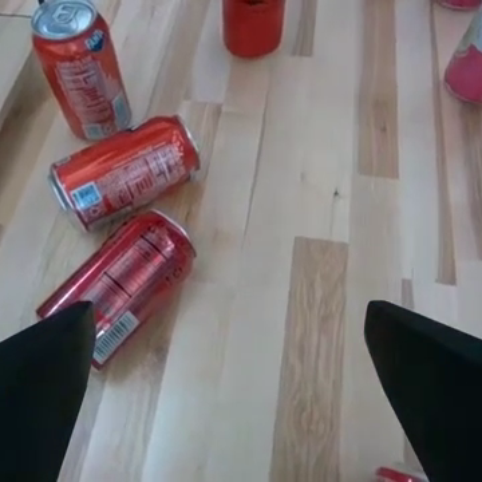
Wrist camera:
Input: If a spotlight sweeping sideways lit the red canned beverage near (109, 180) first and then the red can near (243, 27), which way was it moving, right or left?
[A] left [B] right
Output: B
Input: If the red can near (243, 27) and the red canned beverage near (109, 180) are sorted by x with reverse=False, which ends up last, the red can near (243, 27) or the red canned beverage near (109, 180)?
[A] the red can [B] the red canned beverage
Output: A
